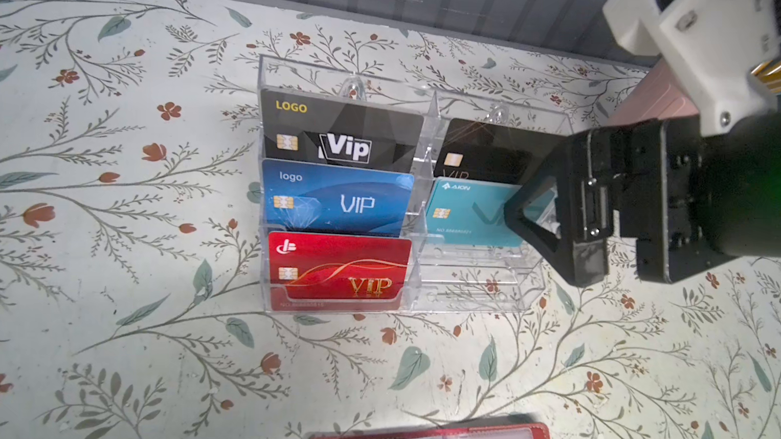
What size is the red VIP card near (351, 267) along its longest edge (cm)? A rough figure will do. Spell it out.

Eight centimetres

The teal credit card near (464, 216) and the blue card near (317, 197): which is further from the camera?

The teal credit card

